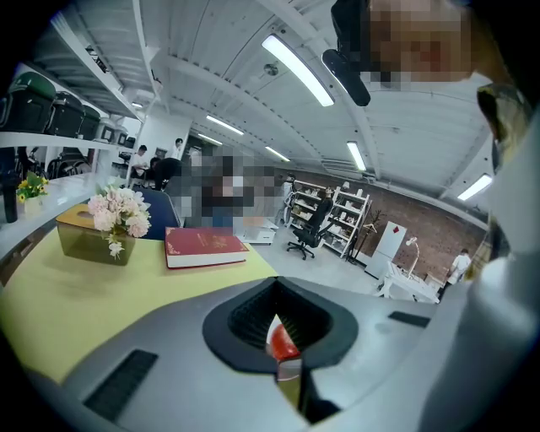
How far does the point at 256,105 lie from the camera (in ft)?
7.617

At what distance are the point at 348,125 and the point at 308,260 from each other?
292.9 centimetres

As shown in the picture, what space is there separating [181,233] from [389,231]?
13.112 ft

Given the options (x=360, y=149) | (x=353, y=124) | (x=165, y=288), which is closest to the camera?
(x=165, y=288)

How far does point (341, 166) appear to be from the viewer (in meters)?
3.716

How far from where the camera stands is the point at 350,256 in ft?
11.061

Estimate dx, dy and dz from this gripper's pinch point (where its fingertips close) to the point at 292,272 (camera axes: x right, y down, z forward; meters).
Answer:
(0.342, 0.894, 1.844)

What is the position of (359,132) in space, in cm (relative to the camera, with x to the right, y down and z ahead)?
(177.6, -164.4, 197.5)

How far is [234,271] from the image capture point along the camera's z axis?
0.397 m

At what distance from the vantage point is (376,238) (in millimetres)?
3052

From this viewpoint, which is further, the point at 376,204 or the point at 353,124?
the point at 376,204

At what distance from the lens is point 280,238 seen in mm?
3242

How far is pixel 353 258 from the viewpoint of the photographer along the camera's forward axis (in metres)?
3.281

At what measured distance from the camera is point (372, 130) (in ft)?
5.758

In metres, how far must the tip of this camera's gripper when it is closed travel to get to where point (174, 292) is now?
0.291

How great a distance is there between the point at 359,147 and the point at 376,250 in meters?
2.656

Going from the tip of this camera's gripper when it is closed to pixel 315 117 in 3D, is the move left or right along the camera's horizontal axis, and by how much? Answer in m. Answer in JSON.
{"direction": "right", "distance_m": 0.934}

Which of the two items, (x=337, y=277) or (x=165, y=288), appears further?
(x=337, y=277)

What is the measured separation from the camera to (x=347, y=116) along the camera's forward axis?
1.797 m

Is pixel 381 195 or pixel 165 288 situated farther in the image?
pixel 381 195

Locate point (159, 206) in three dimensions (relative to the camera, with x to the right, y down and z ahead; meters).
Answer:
(-0.699, -0.055, 0.653)

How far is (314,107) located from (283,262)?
298.3 centimetres

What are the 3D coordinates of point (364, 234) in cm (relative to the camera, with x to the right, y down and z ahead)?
(282.0, 58.1, 333.5)

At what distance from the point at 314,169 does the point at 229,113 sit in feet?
12.081

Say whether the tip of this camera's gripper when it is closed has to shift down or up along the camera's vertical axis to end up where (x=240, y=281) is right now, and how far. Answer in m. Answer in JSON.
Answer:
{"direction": "down", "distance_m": 0.153}

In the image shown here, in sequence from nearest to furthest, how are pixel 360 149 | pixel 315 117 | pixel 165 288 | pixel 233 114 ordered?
pixel 165 288, pixel 315 117, pixel 360 149, pixel 233 114

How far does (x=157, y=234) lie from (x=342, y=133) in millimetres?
3494
